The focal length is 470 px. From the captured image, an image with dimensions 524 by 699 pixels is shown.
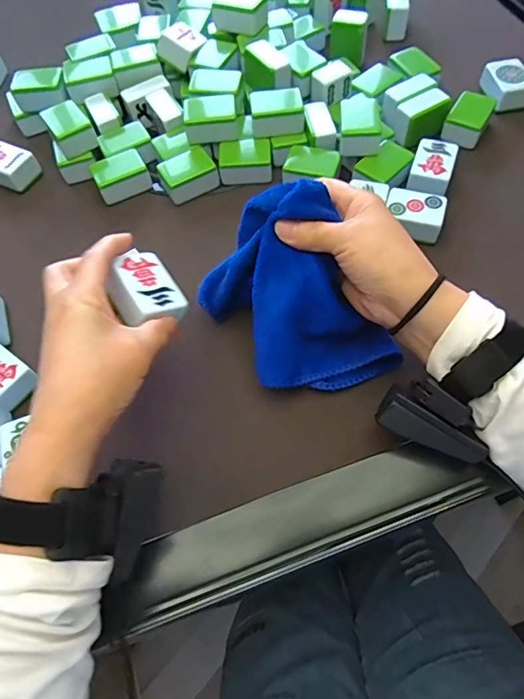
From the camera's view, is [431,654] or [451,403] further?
[431,654]

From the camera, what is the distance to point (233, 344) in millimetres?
391

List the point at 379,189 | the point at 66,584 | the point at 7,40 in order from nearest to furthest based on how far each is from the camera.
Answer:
the point at 66,584 < the point at 379,189 < the point at 7,40

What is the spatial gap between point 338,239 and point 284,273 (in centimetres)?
4.9

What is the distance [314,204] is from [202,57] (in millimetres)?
317

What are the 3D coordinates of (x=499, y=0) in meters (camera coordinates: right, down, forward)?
(0.301, -0.441, 0.603)

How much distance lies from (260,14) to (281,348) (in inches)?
15.37

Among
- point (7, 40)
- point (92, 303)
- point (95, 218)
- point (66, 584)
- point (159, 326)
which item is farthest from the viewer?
point (7, 40)

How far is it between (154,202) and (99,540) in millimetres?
339

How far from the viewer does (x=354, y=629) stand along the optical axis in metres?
0.541

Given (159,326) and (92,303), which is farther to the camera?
(159,326)

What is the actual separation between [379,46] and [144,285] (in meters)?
0.478

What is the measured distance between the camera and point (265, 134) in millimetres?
484

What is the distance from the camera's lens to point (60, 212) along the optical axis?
1.600 feet

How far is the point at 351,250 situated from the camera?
307mm

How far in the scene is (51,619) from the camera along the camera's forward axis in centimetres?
22.2

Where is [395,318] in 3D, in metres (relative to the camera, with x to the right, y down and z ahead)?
(0.091, -0.021, 0.315)

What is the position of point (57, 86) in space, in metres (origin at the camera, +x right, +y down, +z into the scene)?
(-0.216, -0.277, 0.505)

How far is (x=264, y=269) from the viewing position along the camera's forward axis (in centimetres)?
34.8

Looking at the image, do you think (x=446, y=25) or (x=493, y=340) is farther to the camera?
(x=446, y=25)

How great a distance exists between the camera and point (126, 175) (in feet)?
1.561

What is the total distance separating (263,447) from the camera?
372 millimetres

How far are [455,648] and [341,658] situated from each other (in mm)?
118
